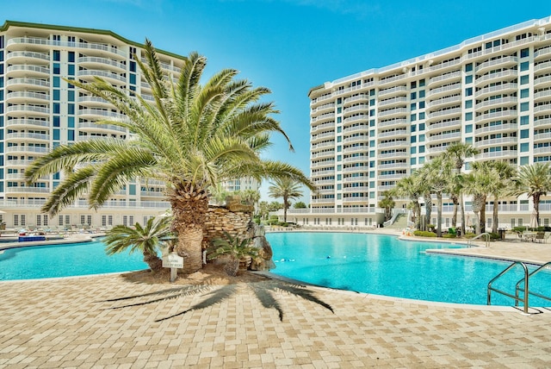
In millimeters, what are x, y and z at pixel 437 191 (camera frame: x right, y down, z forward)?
(18057, 814, 33625)

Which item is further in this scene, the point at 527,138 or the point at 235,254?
the point at 527,138

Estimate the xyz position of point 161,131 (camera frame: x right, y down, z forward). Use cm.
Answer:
(-388, -180, 1029)

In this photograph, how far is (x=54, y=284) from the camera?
9.60 metres

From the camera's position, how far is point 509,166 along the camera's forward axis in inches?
1344

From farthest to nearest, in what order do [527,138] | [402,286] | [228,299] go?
1. [527,138]
2. [402,286]
3. [228,299]

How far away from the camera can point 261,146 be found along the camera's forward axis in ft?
41.3

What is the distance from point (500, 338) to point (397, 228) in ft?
157

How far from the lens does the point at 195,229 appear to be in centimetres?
1057

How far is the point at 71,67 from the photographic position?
5162 centimetres

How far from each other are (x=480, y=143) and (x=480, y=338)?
2188 inches

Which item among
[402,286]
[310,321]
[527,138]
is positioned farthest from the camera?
[527,138]

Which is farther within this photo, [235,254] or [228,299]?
[235,254]

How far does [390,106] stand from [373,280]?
184ft

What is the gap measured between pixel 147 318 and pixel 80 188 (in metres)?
6.23

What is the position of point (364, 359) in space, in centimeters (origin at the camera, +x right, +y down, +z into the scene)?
(136, 266, 461)

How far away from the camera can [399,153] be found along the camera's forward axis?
60281mm

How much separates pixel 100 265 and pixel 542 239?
1404 inches

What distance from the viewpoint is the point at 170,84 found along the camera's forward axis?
10320 millimetres

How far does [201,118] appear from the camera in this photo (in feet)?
33.3

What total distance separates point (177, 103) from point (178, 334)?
7318mm

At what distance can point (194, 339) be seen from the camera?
534cm
